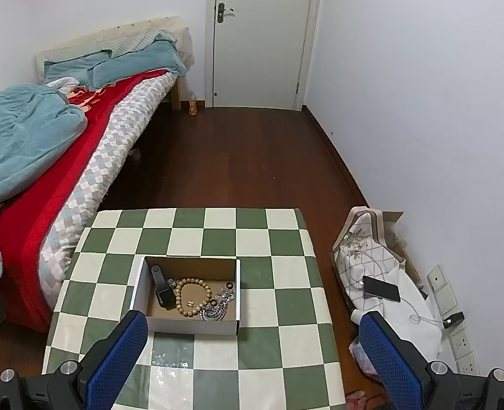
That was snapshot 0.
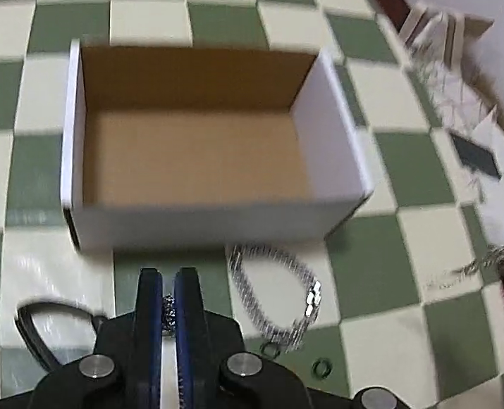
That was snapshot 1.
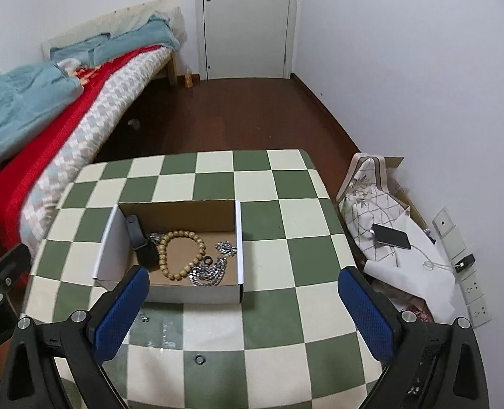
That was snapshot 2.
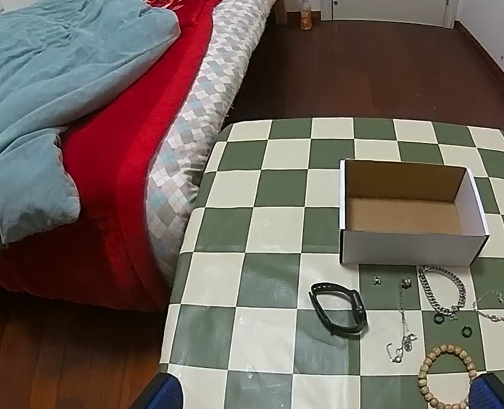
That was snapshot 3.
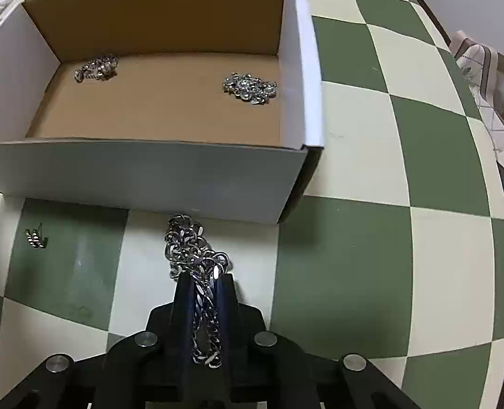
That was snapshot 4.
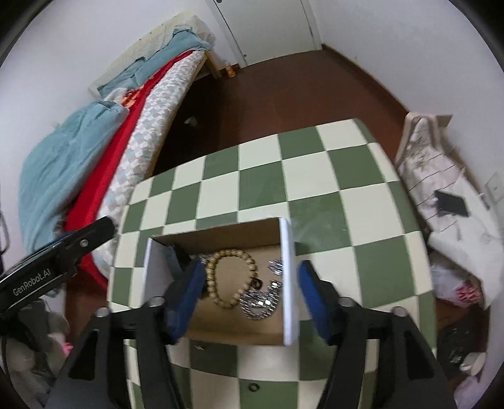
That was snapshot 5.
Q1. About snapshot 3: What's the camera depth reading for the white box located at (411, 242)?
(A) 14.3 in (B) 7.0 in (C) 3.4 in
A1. (A) 14.3 in

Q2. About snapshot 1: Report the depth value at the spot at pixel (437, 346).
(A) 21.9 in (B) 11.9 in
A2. (B) 11.9 in

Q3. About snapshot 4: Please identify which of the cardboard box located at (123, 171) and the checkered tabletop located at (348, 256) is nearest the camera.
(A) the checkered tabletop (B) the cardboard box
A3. (B) the cardboard box

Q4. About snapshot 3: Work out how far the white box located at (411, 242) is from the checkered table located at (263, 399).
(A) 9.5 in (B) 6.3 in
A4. (A) 9.5 in

